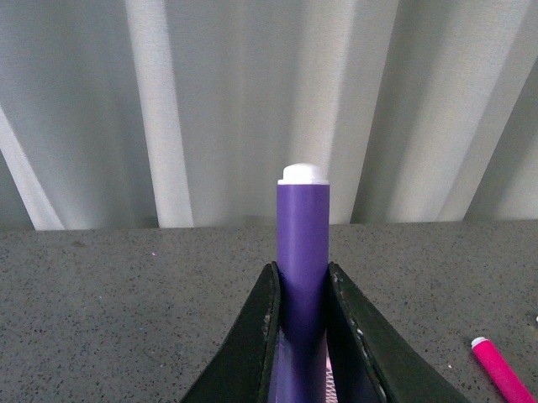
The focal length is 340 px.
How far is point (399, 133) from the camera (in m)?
0.412
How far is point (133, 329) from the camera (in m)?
0.284
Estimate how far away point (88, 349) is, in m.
0.265
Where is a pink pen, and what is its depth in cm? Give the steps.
Location: (503, 375)
Endpoints: (492, 380), (510, 367)
Size in the image = sqrt((510 - 492)^2 + (380 - 367)^2) = 22 px
Actual size ≈ 1.7 cm
Depth = focal length * actual size / size in the image = 340 * 1.7 / 22 = 26.3 cm
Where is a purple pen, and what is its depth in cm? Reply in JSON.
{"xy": [303, 189], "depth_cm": 8.9}
